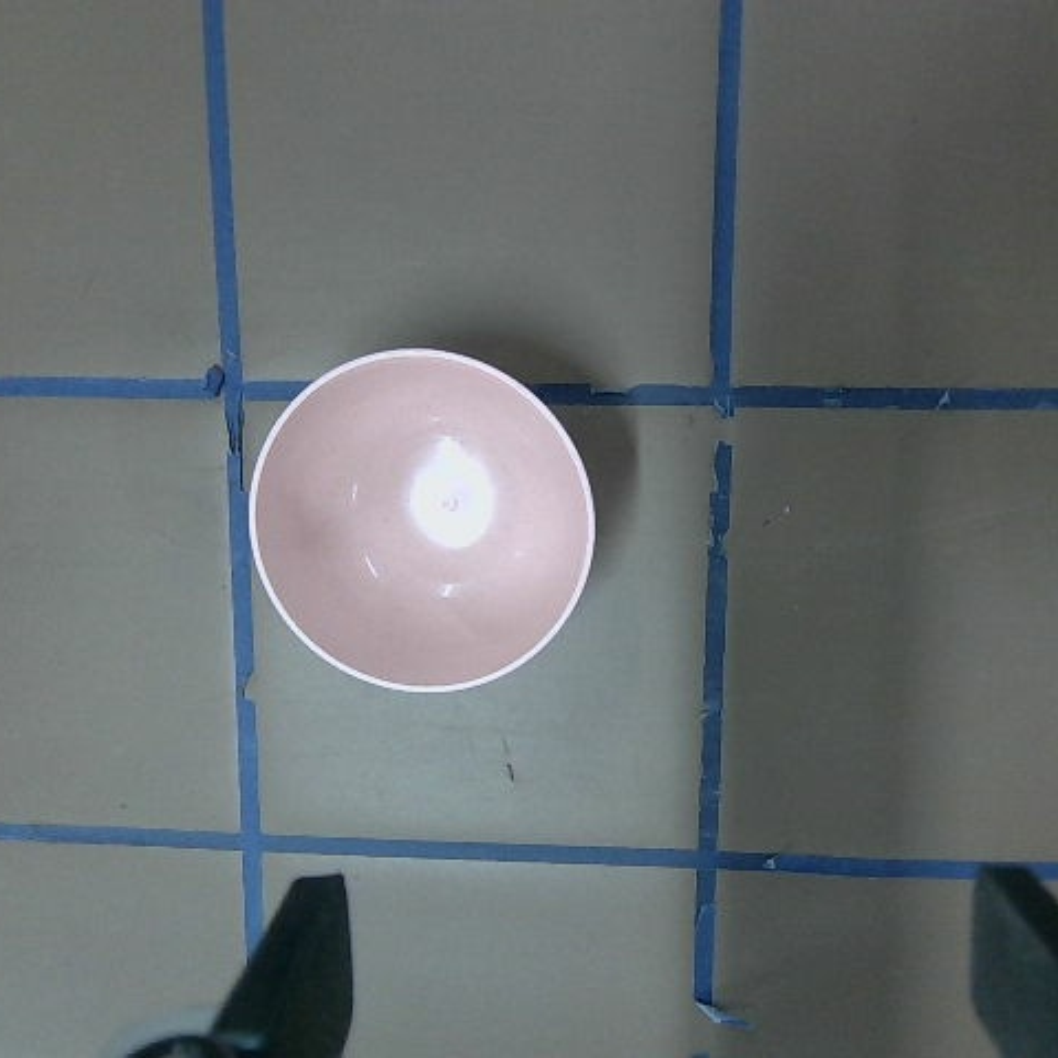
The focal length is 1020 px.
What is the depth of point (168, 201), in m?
0.490
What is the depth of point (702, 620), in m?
0.510
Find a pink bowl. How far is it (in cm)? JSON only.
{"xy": [424, 519], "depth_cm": 50.0}
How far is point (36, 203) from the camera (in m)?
0.493
